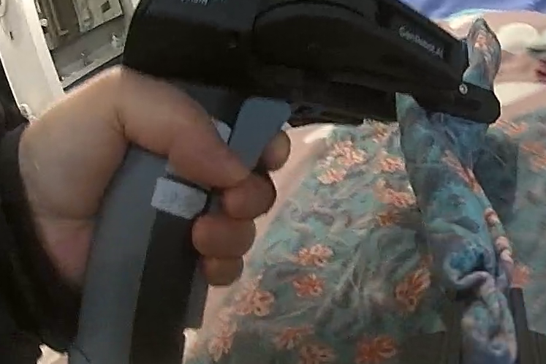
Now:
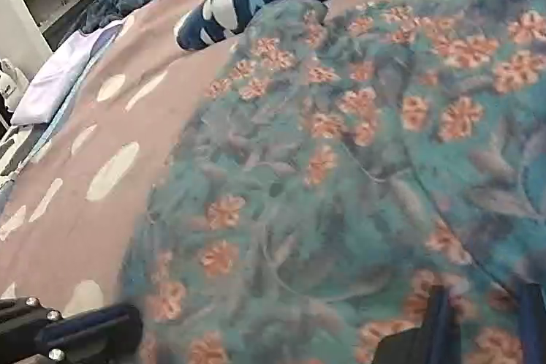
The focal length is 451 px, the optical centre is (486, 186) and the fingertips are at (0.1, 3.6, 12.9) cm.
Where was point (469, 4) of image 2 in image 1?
[542, 121]
